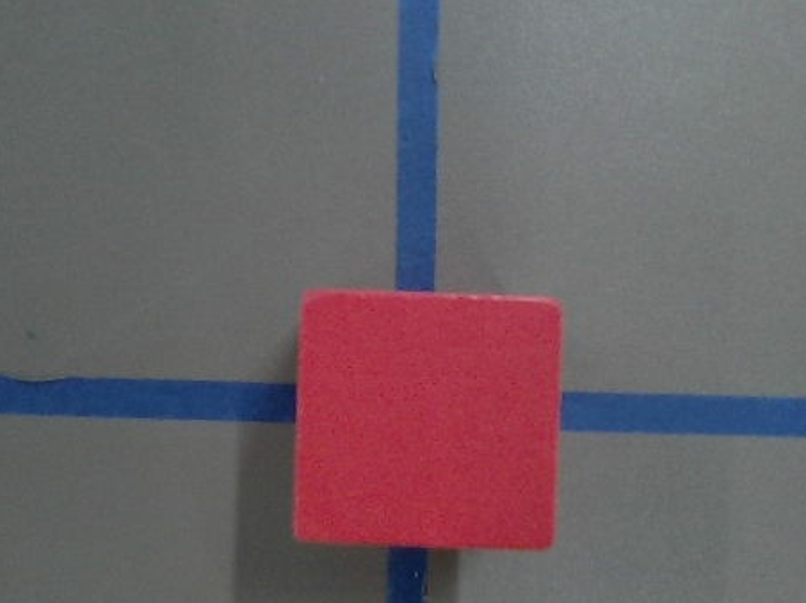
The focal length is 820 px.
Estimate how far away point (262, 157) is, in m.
0.21
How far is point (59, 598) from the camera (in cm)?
21.1
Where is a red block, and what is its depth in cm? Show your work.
Pixel: (427, 415)
Endpoints: (297, 415), (557, 424)
Span in pixels = sqrt((557 - 297)^2 + (424 - 415)^2) = 260 px
Actual span ≈ 5.0 cm
Depth = focal length * actual span / span in pixels = 820 * 5.0 / 260 = 15.8 cm
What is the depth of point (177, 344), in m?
0.21
